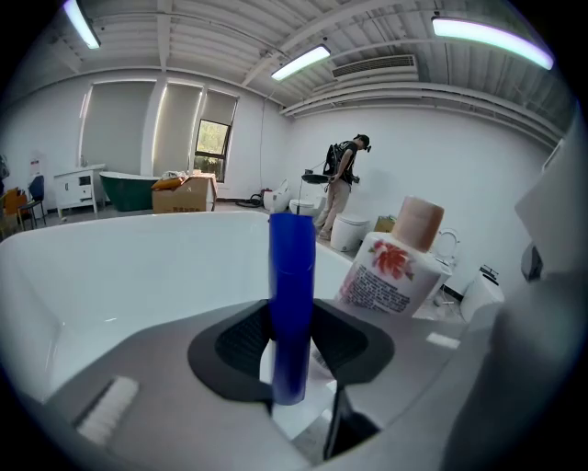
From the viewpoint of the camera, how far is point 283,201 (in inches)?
125.15

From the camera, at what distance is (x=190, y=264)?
1.796ft

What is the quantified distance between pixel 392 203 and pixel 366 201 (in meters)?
0.45

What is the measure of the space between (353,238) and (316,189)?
1542mm

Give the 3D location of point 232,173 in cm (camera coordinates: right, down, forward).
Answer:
(-138.5, -144.1, 304.3)

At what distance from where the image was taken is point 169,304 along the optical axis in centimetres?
47.3

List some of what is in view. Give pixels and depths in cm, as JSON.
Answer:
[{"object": "blue bottle", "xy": [292, 295], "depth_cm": 7.6}]

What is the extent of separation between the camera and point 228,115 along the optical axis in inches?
95.66

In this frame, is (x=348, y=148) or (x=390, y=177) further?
(x=390, y=177)

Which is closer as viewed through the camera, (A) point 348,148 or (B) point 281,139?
(A) point 348,148

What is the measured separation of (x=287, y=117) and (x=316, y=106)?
1.12m

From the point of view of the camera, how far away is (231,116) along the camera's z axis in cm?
247.1

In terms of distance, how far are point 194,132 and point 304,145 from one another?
248.4 cm

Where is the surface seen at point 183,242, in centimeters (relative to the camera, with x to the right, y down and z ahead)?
(-47.5, 4.1, 52.3)

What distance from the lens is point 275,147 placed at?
3.28 meters

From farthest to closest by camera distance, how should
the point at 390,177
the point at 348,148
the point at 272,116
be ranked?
the point at 272,116, the point at 390,177, the point at 348,148

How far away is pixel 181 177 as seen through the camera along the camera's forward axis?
1.44 m

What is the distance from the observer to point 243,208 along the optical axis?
2.93 m
